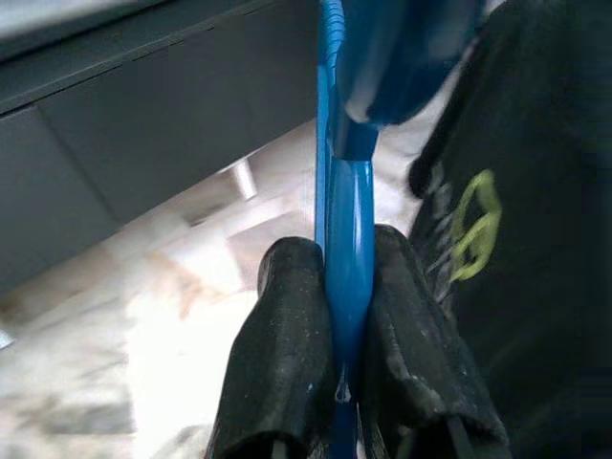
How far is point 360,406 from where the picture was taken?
0.07 metres

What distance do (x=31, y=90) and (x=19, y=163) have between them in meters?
0.13

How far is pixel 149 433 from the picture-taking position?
2.604 feet

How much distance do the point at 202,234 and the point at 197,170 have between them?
26.4 centimetres

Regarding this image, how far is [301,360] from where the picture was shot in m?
0.06

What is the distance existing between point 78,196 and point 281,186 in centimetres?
58.2

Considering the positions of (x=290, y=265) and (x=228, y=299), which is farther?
(x=228, y=299)

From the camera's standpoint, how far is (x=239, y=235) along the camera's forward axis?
110.5cm

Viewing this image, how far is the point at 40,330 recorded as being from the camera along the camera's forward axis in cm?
97.2

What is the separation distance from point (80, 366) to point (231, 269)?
1.348ft

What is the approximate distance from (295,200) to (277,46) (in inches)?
17.47

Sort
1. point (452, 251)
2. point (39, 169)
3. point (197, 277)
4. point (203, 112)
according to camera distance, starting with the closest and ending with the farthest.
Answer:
point (452, 251), point (39, 169), point (203, 112), point (197, 277)

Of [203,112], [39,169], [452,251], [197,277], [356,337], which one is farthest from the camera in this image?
[197,277]

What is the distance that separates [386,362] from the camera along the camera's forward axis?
59 millimetres

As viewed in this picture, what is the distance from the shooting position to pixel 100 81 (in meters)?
0.68

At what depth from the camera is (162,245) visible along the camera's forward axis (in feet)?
3.66

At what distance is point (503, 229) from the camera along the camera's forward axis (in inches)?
9.33

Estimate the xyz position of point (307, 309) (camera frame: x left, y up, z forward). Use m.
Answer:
(0.000, -0.013, 0.065)

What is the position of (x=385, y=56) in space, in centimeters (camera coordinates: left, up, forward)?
(-1.2, 2.8, 6.2)

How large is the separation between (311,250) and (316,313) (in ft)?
0.07

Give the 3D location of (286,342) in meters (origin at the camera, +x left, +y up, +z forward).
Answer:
(0.003, -0.017, 0.058)

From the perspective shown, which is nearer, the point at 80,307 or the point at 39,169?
the point at 39,169

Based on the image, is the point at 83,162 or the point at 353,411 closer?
the point at 353,411
